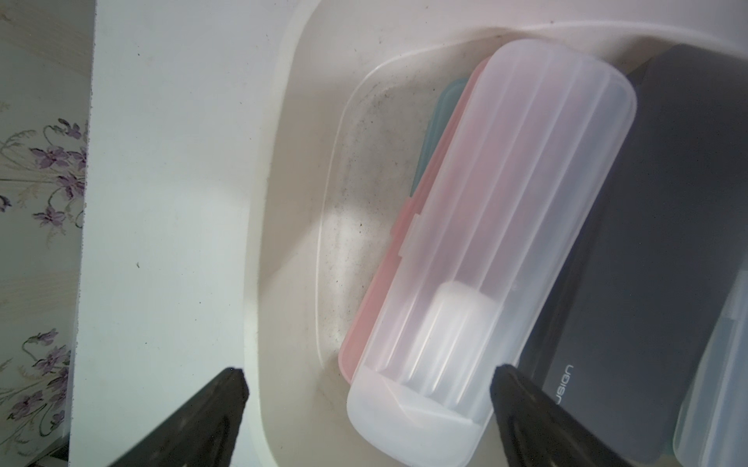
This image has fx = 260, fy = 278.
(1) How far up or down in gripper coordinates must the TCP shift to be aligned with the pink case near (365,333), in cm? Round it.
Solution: down: 3
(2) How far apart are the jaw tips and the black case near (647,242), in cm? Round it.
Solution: 16
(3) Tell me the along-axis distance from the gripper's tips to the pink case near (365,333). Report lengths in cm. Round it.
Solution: 5
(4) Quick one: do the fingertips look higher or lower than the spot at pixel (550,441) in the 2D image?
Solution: higher
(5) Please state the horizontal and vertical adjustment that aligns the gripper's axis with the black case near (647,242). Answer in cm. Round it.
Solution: right: 14 and up: 2
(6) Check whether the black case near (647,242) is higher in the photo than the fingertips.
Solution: yes
